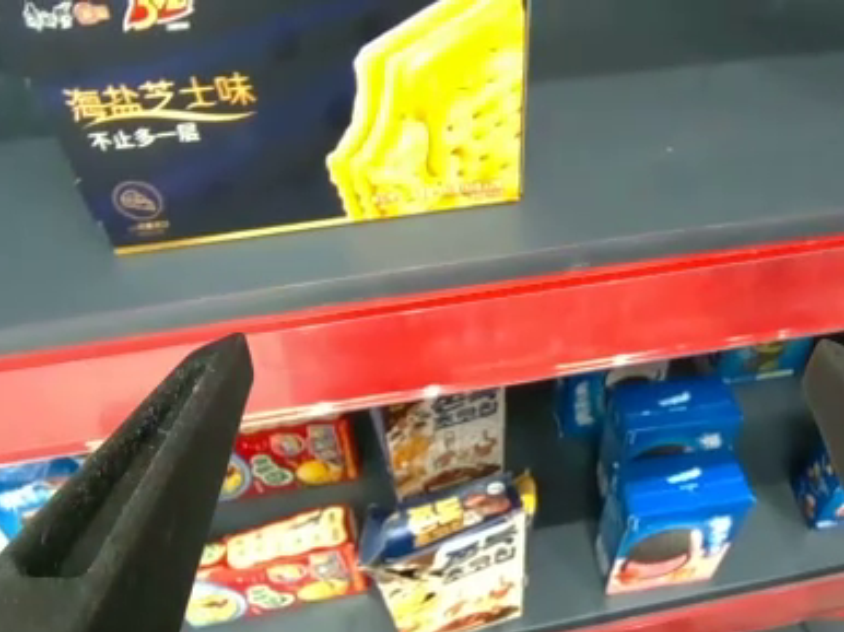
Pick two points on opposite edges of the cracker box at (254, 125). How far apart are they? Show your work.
Real span ≈ 15.9 cm
Edge pixels: (55, 125), (521, 125)
Apparent span = 521 - 55 = 466 px
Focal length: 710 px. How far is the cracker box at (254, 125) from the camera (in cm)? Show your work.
Depth = focal length · real span / apparent span = 710 · 15.9 / 466 = 24.2 cm
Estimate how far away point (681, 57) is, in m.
0.356
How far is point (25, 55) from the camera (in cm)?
21.5
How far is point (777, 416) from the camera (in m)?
0.707
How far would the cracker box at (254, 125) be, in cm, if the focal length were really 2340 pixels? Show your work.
Depth = focal length · real span / apparent span = 2340 · 15.9 / 466 = 79.8 cm
